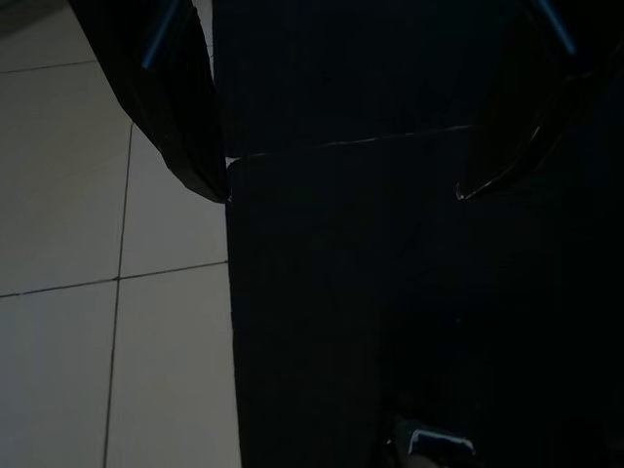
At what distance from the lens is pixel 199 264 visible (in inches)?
26.56

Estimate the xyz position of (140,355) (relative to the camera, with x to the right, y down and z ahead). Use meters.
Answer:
(-0.275, 0.184, 0.616)

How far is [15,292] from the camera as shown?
0.710m

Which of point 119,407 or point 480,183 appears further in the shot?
point 119,407

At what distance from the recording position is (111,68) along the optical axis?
0.221 feet

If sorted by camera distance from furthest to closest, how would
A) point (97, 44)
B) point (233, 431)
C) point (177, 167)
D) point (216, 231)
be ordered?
point (216, 231)
point (233, 431)
point (177, 167)
point (97, 44)

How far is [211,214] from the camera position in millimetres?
721

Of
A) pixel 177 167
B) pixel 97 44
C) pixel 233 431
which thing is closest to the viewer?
pixel 97 44

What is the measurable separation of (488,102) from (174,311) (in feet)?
2.066

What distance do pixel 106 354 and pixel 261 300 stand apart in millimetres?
266

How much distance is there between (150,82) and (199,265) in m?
0.632

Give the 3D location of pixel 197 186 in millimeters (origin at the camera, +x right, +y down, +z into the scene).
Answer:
(-28, -13, 95)

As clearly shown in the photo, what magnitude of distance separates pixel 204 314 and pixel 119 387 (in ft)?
0.552

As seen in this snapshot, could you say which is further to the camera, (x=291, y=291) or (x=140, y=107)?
(x=291, y=291)

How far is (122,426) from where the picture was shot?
571mm

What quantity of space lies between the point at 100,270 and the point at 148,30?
737 millimetres

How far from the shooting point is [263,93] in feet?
2.775

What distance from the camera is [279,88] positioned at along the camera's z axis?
84.5cm

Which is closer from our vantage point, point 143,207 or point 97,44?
point 97,44

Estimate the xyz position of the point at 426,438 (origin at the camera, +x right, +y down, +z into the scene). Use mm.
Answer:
(117, 202, 393)

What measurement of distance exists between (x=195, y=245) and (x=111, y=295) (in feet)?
0.554

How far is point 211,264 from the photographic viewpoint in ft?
2.196

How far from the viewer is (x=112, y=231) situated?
0.740m
